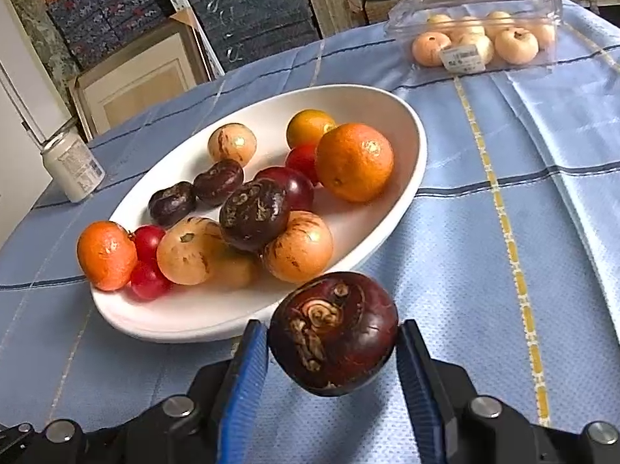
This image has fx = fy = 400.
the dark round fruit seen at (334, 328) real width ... 39 millimeters
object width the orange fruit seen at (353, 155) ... 47 millimeters
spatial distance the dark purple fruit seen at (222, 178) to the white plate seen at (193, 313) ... 117 millimeters
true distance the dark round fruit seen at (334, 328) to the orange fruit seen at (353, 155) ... 133 millimeters
